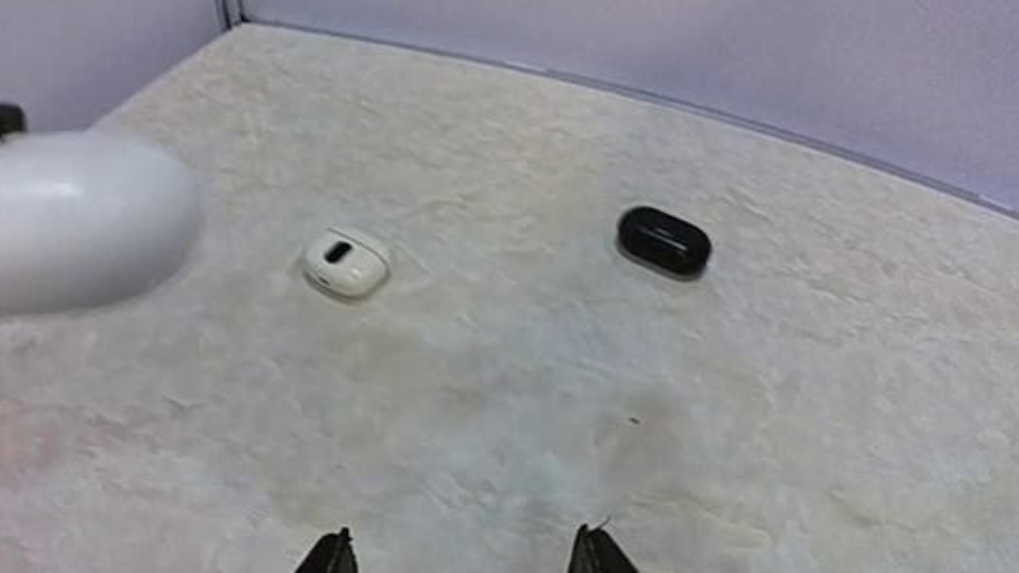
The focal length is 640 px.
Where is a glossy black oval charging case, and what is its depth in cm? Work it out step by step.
Position in the image: (662, 240)
Endpoints: (618, 224), (707, 259)
Apparent span = √((707 - 618)² + (259 - 224)²) = 96 px
Physical span ≈ 6.5 cm
Depth = focal length · physical span / apparent span = 640 · 6.5 / 96 = 43.3 cm
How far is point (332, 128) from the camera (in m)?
0.545
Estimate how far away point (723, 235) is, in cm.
44.0
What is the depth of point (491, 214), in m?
0.456
